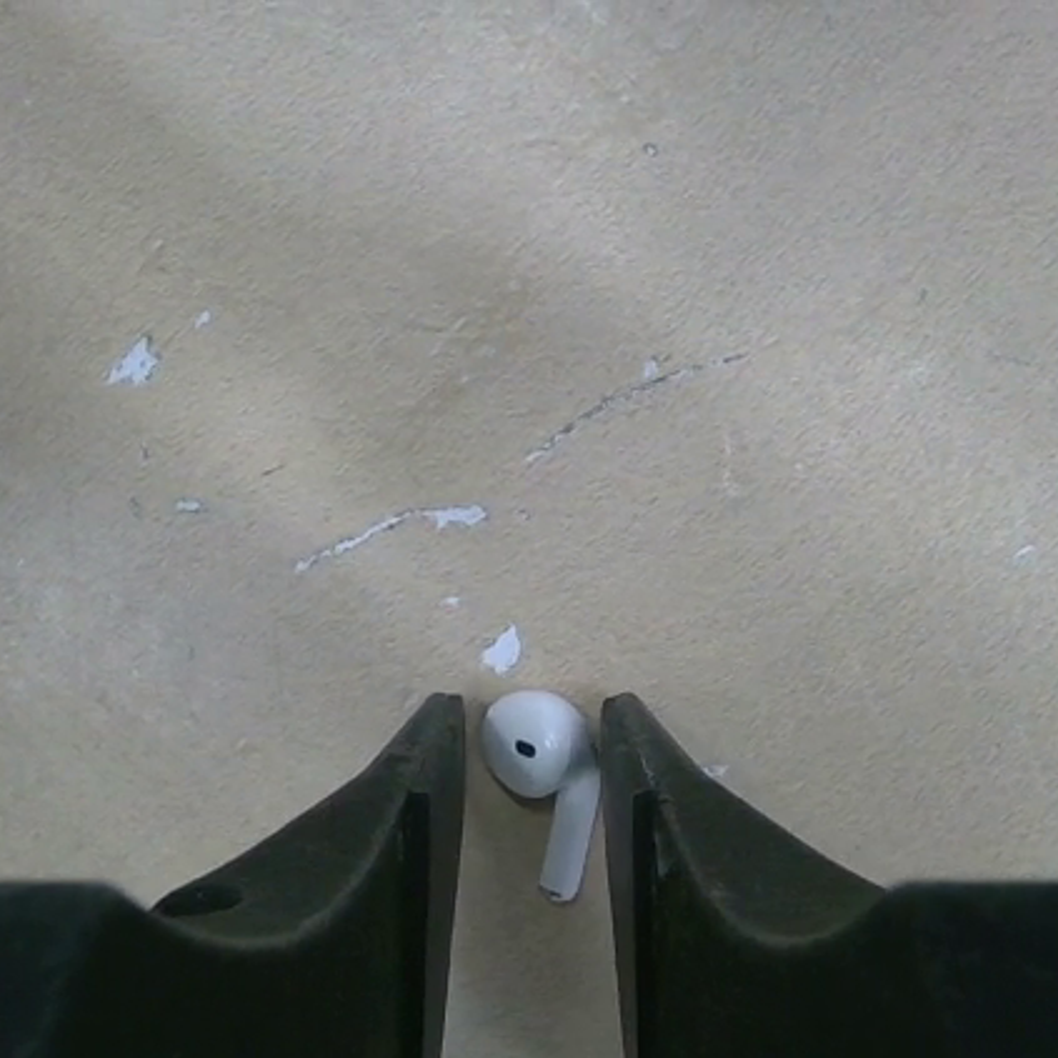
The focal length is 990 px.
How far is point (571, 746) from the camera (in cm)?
14.7
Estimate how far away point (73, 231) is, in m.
0.148
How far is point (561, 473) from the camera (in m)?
0.151
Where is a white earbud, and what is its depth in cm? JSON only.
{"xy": [534, 734], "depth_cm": 14.6}
